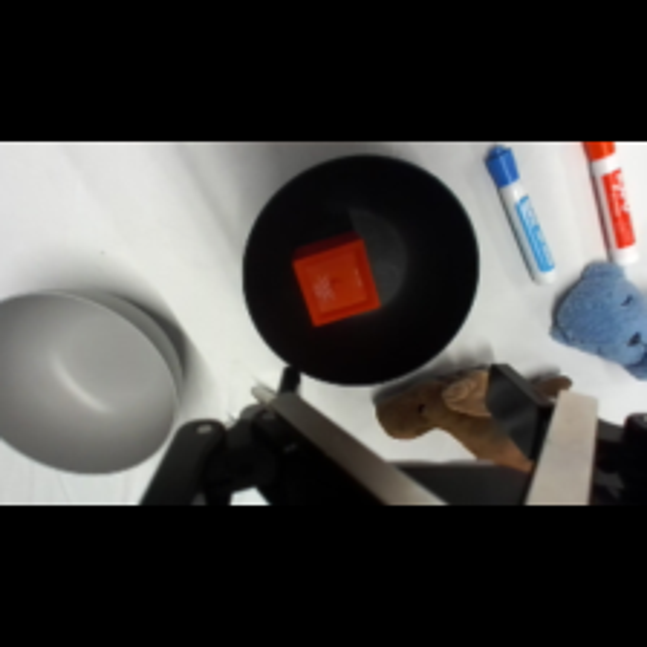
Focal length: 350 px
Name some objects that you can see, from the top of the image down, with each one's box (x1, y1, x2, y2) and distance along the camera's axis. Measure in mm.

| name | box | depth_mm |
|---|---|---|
| red marker | [583, 142, 638, 266] | 287 |
| blue marker | [485, 147, 557, 286] | 271 |
| black bowl | [243, 156, 479, 387] | 293 |
| blue stuffed toy | [552, 263, 647, 381] | 291 |
| gray bowl | [0, 292, 182, 474] | 355 |
| brown stuffed animal | [378, 370, 572, 474] | 309 |

